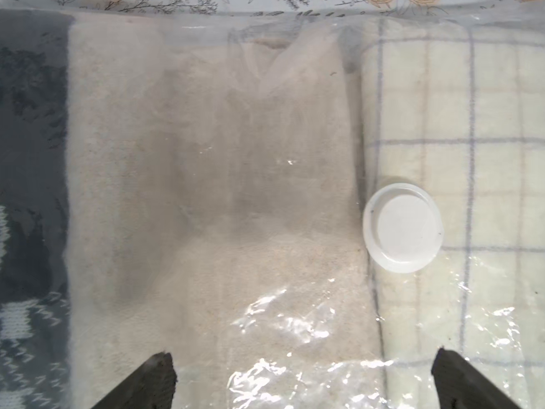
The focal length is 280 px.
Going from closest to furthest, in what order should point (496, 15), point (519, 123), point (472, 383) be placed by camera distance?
1. point (472, 383)
2. point (519, 123)
3. point (496, 15)

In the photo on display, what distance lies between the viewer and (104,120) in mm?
201

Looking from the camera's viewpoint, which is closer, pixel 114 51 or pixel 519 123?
pixel 519 123

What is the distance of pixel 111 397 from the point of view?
0.252 feet

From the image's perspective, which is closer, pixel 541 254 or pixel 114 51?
pixel 541 254

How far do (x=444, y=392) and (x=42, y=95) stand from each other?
0.26 metres

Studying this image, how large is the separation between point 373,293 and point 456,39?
162 mm

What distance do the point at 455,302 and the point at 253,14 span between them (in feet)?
0.86

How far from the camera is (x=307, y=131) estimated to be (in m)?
0.22

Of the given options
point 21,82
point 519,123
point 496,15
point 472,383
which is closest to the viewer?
point 472,383

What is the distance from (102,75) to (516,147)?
0.28 meters

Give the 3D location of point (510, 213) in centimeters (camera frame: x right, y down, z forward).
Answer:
(15.1, 0.6, 16.5)

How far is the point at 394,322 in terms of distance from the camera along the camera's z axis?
0.561 ft

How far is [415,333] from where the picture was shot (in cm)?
17.0

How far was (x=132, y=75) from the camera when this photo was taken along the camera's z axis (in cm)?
21.4

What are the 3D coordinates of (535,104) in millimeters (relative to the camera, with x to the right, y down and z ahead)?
(169, -60, 166)

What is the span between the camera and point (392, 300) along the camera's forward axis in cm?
17.1

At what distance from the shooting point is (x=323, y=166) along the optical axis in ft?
0.67

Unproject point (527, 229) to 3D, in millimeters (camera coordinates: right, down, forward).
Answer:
(163, 15, 165)

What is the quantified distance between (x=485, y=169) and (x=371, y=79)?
0.303ft

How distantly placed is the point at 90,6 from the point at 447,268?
0.34 meters

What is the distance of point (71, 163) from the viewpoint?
0.639 feet

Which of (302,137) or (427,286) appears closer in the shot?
(427,286)
